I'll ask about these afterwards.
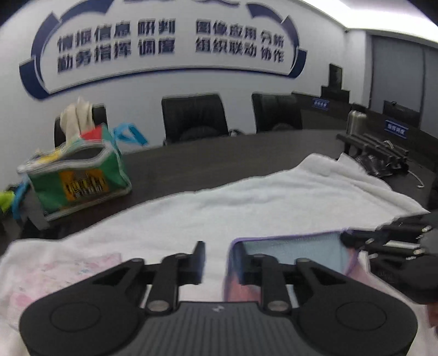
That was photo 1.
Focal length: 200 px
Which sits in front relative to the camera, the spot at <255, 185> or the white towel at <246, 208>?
the white towel at <246, 208>

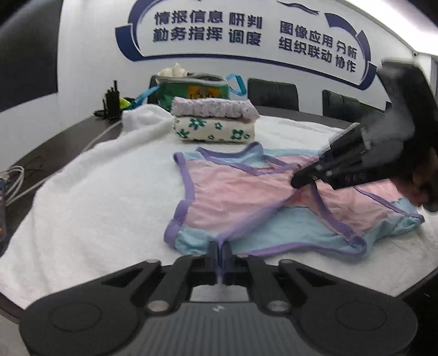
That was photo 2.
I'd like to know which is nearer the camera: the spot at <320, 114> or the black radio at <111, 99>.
the black radio at <111, 99>

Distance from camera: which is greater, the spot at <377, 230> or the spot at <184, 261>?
the spot at <377, 230>

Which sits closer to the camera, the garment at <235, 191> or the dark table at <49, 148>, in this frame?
the garment

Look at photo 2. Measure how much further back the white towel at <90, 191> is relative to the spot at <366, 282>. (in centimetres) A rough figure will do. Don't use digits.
ten centimetres

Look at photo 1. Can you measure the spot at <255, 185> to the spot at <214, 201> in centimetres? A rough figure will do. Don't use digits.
twelve centimetres

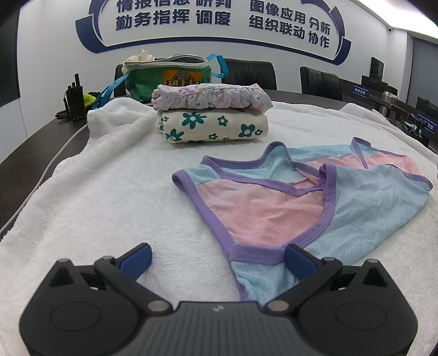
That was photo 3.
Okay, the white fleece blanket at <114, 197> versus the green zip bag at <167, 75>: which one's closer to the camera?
the white fleece blanket

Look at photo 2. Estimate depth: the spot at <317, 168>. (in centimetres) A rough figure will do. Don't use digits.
eighteen centimetres

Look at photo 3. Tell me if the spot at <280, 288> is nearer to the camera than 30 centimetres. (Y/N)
Y

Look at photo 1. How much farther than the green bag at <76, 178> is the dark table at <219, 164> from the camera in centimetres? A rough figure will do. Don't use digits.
twenty-six centimetres

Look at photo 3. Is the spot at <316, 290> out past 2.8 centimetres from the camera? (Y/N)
Y

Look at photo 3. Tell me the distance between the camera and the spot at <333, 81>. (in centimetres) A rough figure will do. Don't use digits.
one hundred forty-six centimetres

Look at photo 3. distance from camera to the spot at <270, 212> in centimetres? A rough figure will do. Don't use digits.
eighteen centimetres

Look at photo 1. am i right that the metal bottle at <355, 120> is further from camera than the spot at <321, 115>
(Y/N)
N

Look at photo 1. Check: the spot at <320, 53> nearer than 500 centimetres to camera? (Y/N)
Y

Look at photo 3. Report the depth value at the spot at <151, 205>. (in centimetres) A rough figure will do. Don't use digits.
nineteen centimetres

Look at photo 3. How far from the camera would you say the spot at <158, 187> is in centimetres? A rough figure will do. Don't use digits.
twenty-two centimetres

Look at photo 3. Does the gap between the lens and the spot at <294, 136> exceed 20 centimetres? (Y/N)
Y

